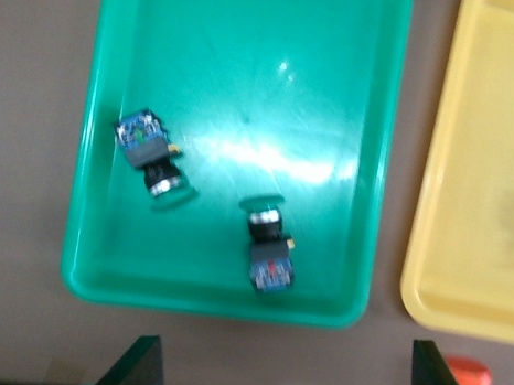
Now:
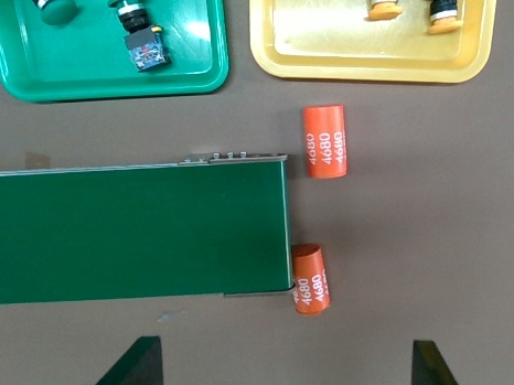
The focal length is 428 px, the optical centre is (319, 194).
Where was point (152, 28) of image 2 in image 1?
[287, 241]
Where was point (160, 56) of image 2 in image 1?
[287, 277]
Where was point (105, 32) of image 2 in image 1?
[217, 228]
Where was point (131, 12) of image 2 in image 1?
[269, 221]
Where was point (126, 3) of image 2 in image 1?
[264, 208]
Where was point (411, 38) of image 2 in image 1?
out of view
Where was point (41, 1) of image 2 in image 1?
[159, 186]
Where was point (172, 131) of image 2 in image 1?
[267, 364]
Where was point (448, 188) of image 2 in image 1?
out of view
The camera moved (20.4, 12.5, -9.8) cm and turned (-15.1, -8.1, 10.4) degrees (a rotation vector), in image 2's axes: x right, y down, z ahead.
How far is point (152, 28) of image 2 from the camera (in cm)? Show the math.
Match in image 1: (287, 241)
Lens distortion: small
Corrected for the turn = (287, 241) rotated by (15.1, 8.1, -10.4) degrees = (346, 127)
Disparity in x = 346 - 152 = 194 px
Pixels from centre = 346 - 319 = 27 px
Depth = (focal length * move right - pixels from centre * move ahead) / disparity = (428 * 20.4 - 27 * (-9.8)) / 194 = (8731.2 - (-264.6)) / 194 = 8995.8 / 194 = 46.4 cm
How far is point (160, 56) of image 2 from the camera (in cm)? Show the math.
Match in image 1: (287, 277)
Lens distortion: small
Corrected for the turn = (287, 277) rotated by (15.1, 8.1, -10.4) degrees = (353, 162)
Disparity in x = 353 - 160 = 193 px
Pixels from centre = 353 - 319 = 34 px
Depth = (focal length * move right - pixels from centre * move ahead) / disparity = (428 * 20.4 - 34 * (-9.8)) / 193 = (8731.2 - (-333.2)) / 193 = 9064.4 / 193 = 47.0 cm
